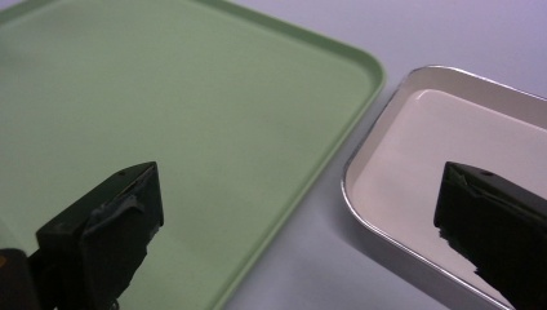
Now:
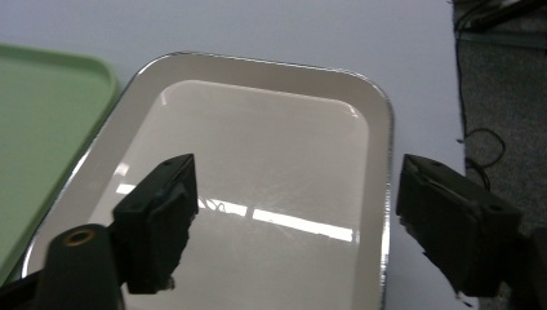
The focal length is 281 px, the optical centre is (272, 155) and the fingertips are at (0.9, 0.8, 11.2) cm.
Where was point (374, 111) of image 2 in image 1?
out of view
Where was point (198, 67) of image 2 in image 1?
[448, 81]
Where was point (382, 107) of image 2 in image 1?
out of view
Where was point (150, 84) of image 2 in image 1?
[408, 88]
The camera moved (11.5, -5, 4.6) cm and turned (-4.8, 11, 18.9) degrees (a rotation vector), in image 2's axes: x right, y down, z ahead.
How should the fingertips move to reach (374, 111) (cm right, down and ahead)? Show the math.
In image 1: out of view, so can't triangulate
Depth ≈ 15.9 cm
Right of the camera = (x − centre x) × depth / focal length = (374 − 272) × 15.9 / 281 = 5.8 cm
Down from the camera = (y − centre y) × depth / focal length = (111 − 155) × 15.9 / 281 = -2.5 cm
From the fingertips = (right, down, depth) − fingertips = (5.8, -2.5, 15.9) − (0.9, 0.8, 11.2) = (4.9, -3.3, 4.7) cm
Between the fingers? no
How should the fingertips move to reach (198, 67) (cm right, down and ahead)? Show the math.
In image 1: (448, 81)
Lens distortion: small
With the camera's turn undone = (448, 81) rotated by (4.8, -11, -18.9) degrees = (351, 21)
Shift in x = 351 − 198 = 153 px
Pixels from centre = 351 − 272 = 79 px
Depth = (focal length × move right − pixels from centre × move ahead) / shift = (281 × 11.5 − 79 × 4.6) / 153 = (3231.5 − 363.4) / 153 = 2868.1 / 153 = 18.7 cm
Right of the camera = (x − centre x) × depth / focal length = (198 − 272) × 18.7 / 281 = -4.9 cm
Down from the camera = (y − centre y) × depth / focal length = (67 − 155) × 18.7 / 281 = -5.9 cm
From the fingertips = (right, down, depth) − fingertips = (-4.9, -5.9, 18.7) − (0.9, 0.8, 11.2) = (-5.8, -6.7, 7.5) cm
Between the fingers? no
